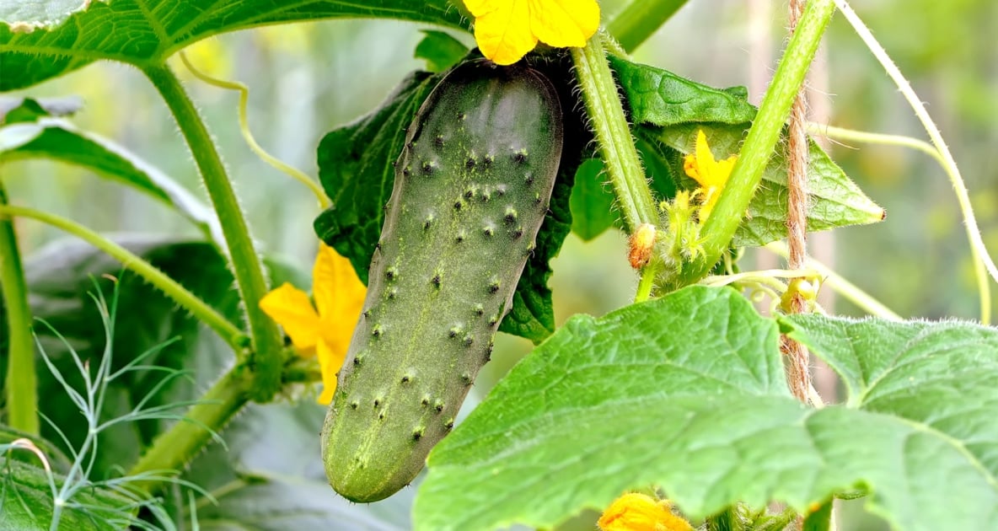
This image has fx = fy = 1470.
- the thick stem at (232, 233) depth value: 40.9 cm
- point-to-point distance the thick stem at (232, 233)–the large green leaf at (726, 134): 14.3 cm
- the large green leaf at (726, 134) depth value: 35.2 cm
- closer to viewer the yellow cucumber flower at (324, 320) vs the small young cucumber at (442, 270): the small young cucumber
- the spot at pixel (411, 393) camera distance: 33.1 cm
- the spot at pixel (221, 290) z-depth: 53.3 cm
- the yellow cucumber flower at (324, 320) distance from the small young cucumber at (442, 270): 7.2 cm
